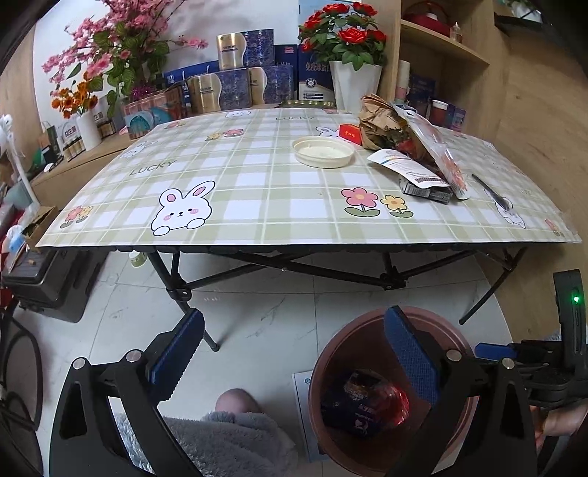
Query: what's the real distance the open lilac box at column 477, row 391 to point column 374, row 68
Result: I don't see the open lilac box anywhere in the frame.
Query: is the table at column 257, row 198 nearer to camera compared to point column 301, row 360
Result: yes
